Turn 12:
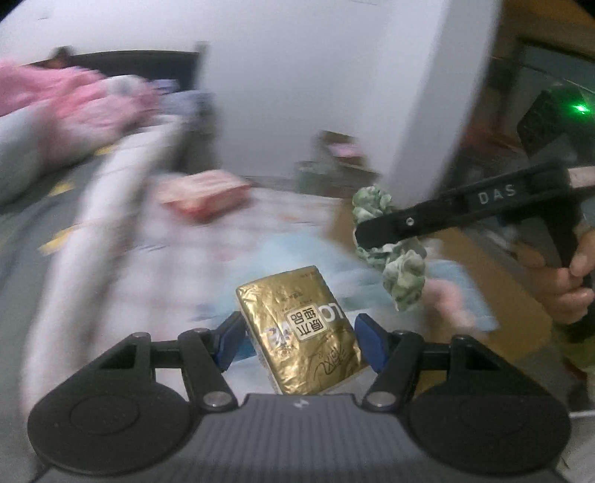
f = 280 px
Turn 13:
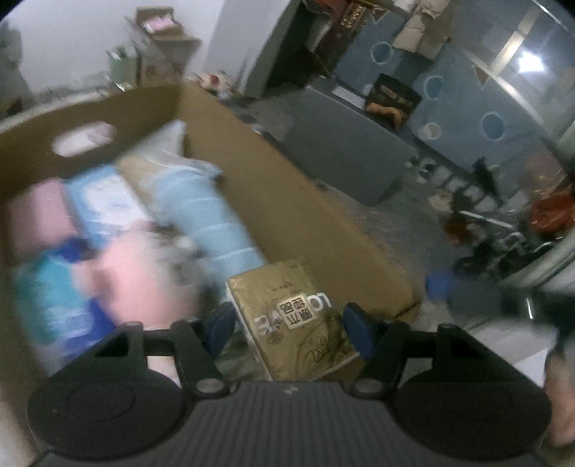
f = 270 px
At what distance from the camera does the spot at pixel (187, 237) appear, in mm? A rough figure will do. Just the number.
238
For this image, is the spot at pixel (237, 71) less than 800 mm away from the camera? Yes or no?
no
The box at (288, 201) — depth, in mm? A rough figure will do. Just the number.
248
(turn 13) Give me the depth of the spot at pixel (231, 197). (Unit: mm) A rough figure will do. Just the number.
302
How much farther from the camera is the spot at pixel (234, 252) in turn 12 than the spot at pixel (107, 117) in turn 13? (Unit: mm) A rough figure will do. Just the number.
235
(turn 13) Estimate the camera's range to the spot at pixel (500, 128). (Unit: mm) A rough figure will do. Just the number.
1337
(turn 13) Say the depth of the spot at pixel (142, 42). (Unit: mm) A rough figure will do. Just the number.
1021
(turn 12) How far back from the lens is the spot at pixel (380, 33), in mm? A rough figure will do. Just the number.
1559
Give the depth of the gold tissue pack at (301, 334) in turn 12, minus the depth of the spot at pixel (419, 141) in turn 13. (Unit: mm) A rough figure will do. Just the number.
-1673
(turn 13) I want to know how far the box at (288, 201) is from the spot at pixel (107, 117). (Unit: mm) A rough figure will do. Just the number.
235
